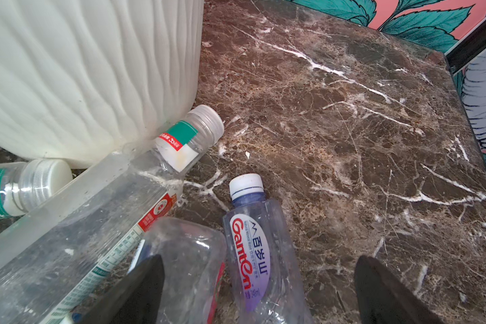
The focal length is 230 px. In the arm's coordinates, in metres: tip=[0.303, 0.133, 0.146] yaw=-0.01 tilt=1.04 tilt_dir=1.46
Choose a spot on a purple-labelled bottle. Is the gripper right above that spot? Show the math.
Purple-labelled bottle: at (257, 257)
Spot straight below the gripper: (232, 281)
Gap right in the image ≈ 0.017 m
Gap up in the image ≈ 0.013 m
Image right, in the arm's axes = (cos(yaw), sin(yaw)) = (cos(-0.01), sin(-0.01)) = (1.000, -0.010)
Image up, in the arm's axes = (-sin(yaw), cos(yaw)) = (0.010, 1.000)
Move = gap right × image right + gap up × image up = 0.017 × (1.000, -0.010) + 0.013 × (0.010, 1.000) = (0.017, 0.013) m
Goal = tip + move = (0.303, 0.133) + (0.017, 0.013) = (0.320, 0.146) m
Distance to move = √(0.017² + 0.013²) = 0.021 m
Lined up (within 0.02 m)? 0.021 ≥ 0.02, so no
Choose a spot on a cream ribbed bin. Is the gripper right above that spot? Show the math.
Cream ribbed bin: at (57, 35)
Spot straight below the gripper: (232, 281)
Gap right in the image ≈ -0.097 m
Gap up in the image ≈ 0.088 m
Image right, in the arm's axes = (cos(yaw), sin(yaw)) = (cos(-0.01), sin(-0.01)) = (1.000, -0.010)
Image up, in the arm's axes = (-sin(yaw), cos(yaw)) = (0.010, 1.000)
Move = gap right × image right + gap up × image up = -0.097 × (1.000, -0.010) + 0.088 × (0.010, 1.000) = (-0.096, 0.089) m
Goal = tip + move = (0.303, 0.133) + (-0.096, 0.089) = (0.207, 0.222) m
Distance to move = √((-0.096)² + 0.089²) = 0.131 m
Lined up (within 0.02 m)? 0.131 ≥ 0.02, so no
